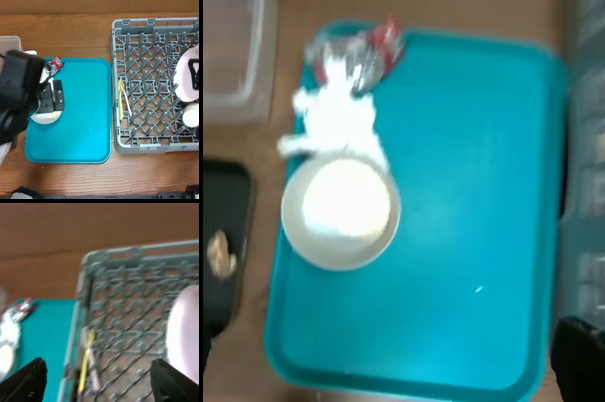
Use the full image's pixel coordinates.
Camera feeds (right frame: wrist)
1. Would the brown scrap seen at [220, 254] remain out ahead of the end effector after it moves 40 cm forward?
nope
2. Give the distance from the end effector fingertips to the napkin seen at [336, 118]. Round it. Reply in plain English.
The napkin seen at [336, 118] sits 33 cm from the gripper's fingertips.
3. What's the left-right separation from the fingertips to the bowl seen at [342, 212]? Round it. Reply in plain English.
The left-right offset of the bowl seen at [342, 212] with respect to the end effector is 4 cm left.
4. Left or right: which way must the jaws travel to line up with the brown scrap seen at [220, 254]? Reply in plain English.
Measured against the claw, the brown scrap seen at [220, 254] lies left.
5. how far forward must the claw go to be level with the bowl seen at [342, 212]
Round it. Reply in plain English.
The bowl seen at [342, 212] lies ahead of the gripper tips, along the gripper axis, by 29 cm.
